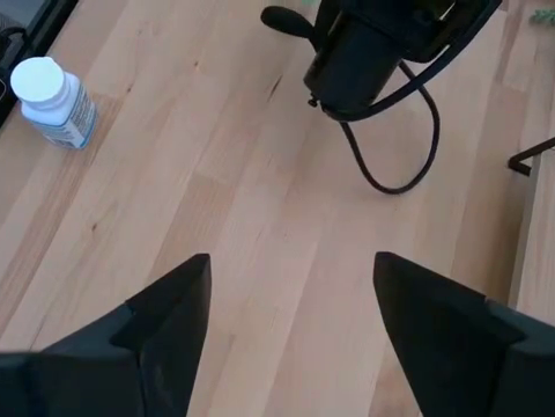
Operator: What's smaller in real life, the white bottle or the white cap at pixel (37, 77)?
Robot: the white cap
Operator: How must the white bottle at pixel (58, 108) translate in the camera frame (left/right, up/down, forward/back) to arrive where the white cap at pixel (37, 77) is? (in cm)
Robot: 1.0 centimetres to the left, 2.1 centimetres up, 1.3 centimetres back
